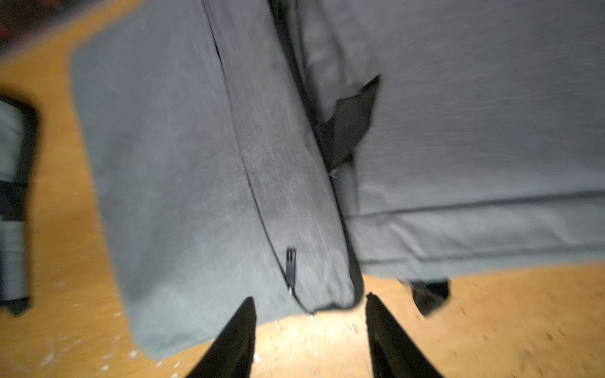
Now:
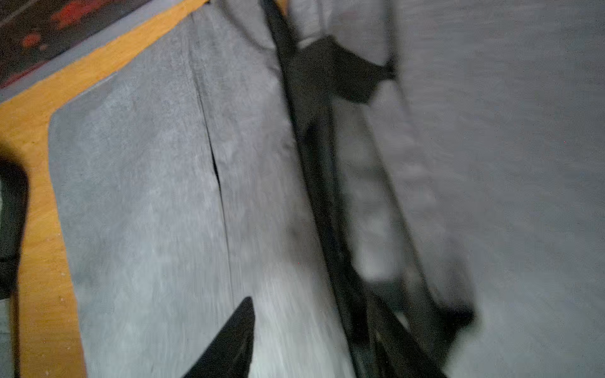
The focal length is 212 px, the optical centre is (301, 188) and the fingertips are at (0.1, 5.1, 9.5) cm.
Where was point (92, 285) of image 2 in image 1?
[113, 170]
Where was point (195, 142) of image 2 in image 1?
[200, 39]
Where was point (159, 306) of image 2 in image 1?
[175, 165]
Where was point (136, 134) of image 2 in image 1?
[152, 45]
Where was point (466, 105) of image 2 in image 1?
out of view
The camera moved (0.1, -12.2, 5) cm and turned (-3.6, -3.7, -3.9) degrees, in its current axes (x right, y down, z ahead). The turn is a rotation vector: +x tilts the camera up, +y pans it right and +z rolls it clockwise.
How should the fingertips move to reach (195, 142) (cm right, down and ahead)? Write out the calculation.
In image 1: (200, 39)
Lens distortion: small, but non-square pixels can throw off triangulation
Depth by eye ≈ 15.1 cm
Right of the camera ≈ -7.6 cm
Down from the camera ≈ -3.0 cm
From the fingertips = (right, down, depth) - fingertips = (-7.6, -3.0, 15.1) - (0.1, 5.1, 9.5) = (-7.7, -8.1, 5.6) cm
Would closing now pinch that exact spot? no
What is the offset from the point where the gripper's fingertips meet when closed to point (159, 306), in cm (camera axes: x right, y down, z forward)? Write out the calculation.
In image 1: (175, 165)
Lens distortion: small
Corrected for the turn = (175, 165) rotated by (3.6, 3.7, 3.9) degrees = (194, 145)
Shift in y = 145 - 306 = -161 px
Pixels from centre = 145 - 188 = -43 px
Depth = (focal length · move down - pixels from centre · move ahead) / shift = (212 · (-12.2) - (-43) · 5) / (-161) = (-2586.4 - (-215)) / (-161) = -2371.4 / (-161) = 14.7 cm
Right of the camera ≈ -9.9 cm
Down from the camera ≈ 7.6 cm
From the fingertips = (right, down, depth) - fingertips = (-9.9, 7.6, 14.7) - (0.1, 5.1, 9.5) = (-10.0, 2.5, 5.2) cm
Would closing now pinch that exact spot? no
